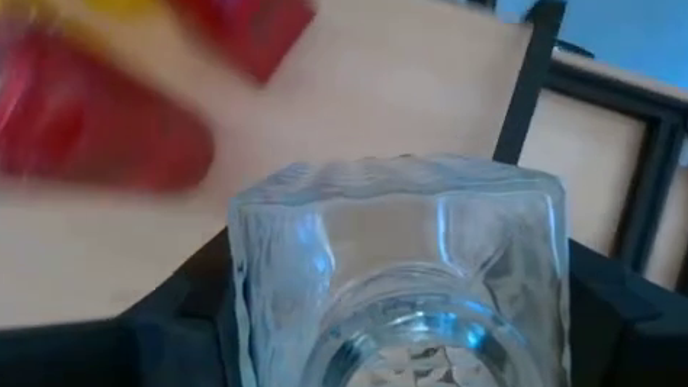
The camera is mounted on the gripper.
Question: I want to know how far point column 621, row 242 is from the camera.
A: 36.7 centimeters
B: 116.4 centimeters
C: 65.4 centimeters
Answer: A

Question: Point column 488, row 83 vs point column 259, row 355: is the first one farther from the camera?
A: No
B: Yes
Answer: B

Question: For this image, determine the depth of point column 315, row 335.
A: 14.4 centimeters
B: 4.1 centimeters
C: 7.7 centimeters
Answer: C

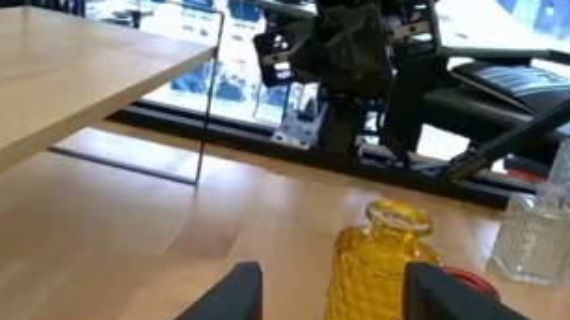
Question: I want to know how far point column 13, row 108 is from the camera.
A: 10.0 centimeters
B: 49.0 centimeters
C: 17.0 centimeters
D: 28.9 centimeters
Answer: D

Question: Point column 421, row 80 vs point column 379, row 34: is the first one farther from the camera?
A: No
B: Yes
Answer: B

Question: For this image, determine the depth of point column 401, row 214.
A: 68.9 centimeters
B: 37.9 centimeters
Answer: B

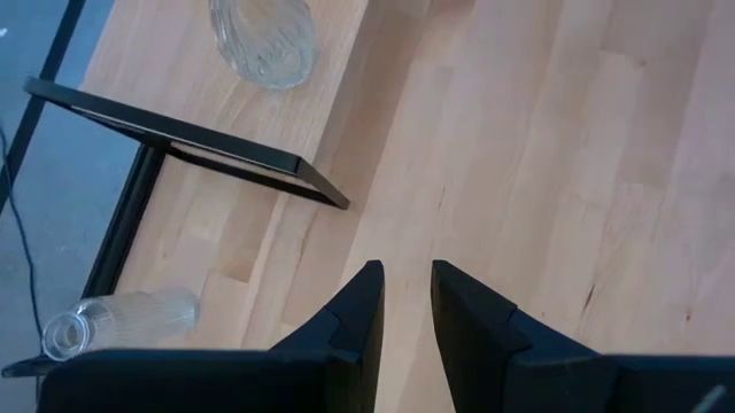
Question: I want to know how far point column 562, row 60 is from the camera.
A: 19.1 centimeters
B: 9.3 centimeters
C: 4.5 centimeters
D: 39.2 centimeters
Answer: D

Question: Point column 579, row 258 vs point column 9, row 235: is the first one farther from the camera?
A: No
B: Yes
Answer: A

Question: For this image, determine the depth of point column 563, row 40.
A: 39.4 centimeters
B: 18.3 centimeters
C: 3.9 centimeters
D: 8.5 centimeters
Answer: A

